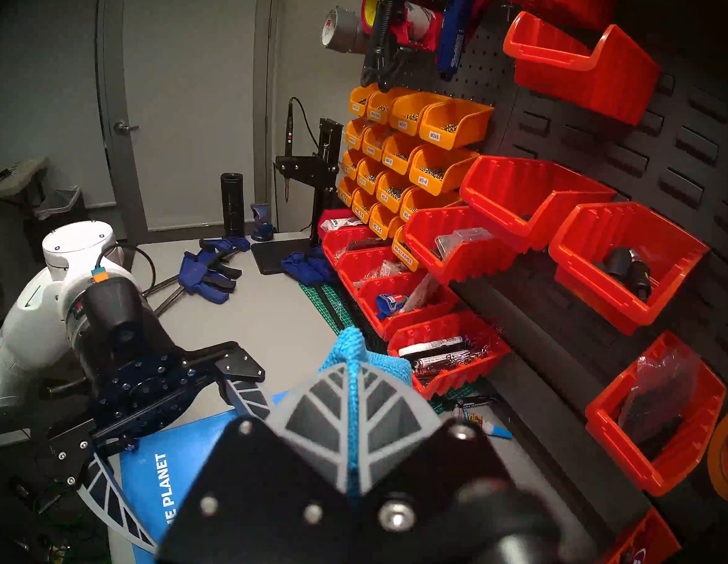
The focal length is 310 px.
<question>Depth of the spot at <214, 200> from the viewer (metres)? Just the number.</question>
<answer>2.3</answer>
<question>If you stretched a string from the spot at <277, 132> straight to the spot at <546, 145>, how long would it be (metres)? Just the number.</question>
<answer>2.0</answer>
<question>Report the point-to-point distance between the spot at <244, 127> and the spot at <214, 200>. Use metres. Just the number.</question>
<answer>0.6</answer>
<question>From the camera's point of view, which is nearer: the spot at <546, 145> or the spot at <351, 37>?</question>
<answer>spot at <546, 145></answer>
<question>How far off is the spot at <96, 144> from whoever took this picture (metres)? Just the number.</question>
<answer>1.7</answer>
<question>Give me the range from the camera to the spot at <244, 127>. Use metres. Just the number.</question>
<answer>2.0</answer>
